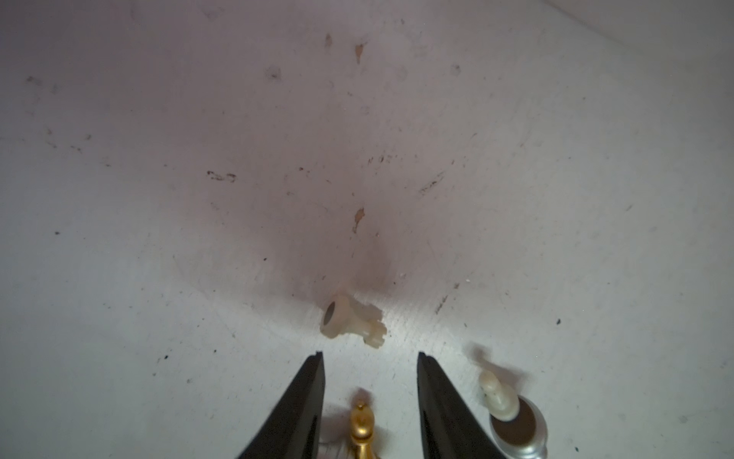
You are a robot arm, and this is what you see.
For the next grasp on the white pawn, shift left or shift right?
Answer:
right
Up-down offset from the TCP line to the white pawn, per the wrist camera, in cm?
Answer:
3.8 centimetres down
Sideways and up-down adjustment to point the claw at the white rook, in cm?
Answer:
0.8 centimetres to the left / 0.1 centimetres up
